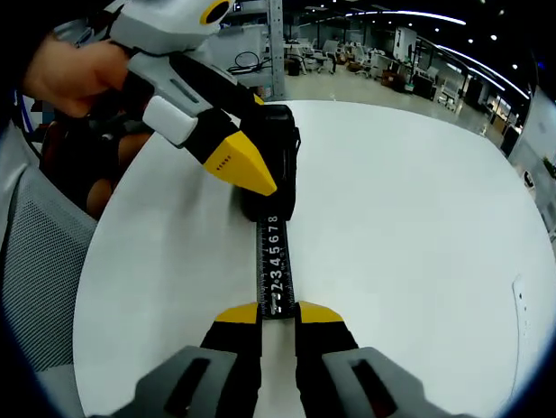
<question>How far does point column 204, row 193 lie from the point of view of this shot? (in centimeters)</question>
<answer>about 20.0 centimeters</answer>
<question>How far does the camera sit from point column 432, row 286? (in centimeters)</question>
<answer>about 12.0 centimeters</answer>
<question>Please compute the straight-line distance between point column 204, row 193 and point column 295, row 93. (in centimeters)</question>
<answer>about 306.1 centimeters</answer>
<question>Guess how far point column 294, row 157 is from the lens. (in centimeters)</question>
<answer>about 13.6 centimeters</answer>
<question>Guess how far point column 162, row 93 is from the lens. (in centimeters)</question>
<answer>about 7.1 centimeters</answer>
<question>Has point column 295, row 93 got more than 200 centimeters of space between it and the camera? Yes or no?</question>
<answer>yes</answer>
